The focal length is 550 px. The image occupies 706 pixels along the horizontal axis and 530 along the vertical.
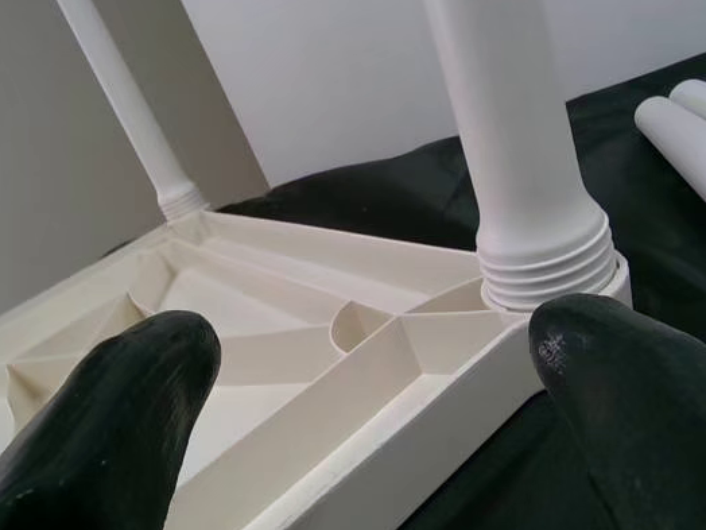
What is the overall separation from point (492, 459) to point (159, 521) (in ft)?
0.39

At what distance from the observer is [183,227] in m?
0.44

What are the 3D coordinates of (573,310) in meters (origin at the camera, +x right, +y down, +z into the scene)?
(0.037, 0.008, 0.093)

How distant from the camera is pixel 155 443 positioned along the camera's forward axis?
2.80 inches

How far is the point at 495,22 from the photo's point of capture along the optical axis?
0.504 feet

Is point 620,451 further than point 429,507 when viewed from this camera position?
No

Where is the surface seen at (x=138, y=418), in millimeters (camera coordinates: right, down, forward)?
(-27, 19, 67)

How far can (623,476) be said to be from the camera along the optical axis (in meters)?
0.07

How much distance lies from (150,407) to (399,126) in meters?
0.55

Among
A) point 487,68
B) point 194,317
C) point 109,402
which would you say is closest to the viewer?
point 109,402

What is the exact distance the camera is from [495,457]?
16.8 centimetres

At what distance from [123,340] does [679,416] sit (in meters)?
0.07

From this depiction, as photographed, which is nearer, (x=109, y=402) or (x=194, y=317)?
(x=109, y=402)

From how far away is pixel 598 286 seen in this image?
0.17 meters

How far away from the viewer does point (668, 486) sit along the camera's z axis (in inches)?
2.58

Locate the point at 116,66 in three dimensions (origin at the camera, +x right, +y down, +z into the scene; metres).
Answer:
(-0.201, -0.168, 0.455)

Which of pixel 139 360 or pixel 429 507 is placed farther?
pixel 429 507

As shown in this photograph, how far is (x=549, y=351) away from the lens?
0.312ft

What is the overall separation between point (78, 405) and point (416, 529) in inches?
4.78

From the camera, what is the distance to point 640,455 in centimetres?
7.0

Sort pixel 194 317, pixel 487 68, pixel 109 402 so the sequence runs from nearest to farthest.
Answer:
pixel 109 402
pixel 194 317
pixel 487 68

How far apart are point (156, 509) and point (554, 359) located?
2.61 inches

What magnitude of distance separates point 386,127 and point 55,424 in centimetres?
56.4
